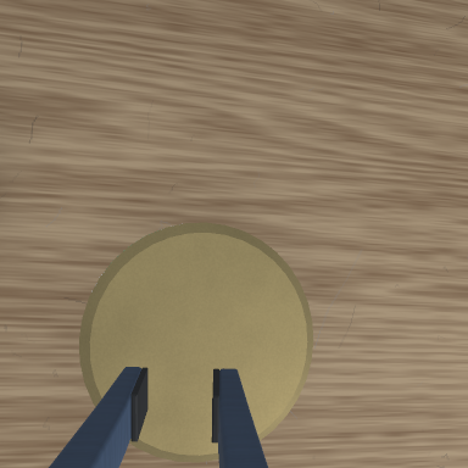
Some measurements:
the point at [321, 148] L/R of the fingertips	Right
left-right and up-down from the gripper axis to the can @ [196, 328]	0.2cm right, 0.4cm up
the point at [272, 45] left/right from fingers	3.5cm right
the point at [272, 347] horizontal offset from tool tip	2.9cm right
fingers to the can @ [196, 328] forward along the gripper's pointing direction	3.6cm
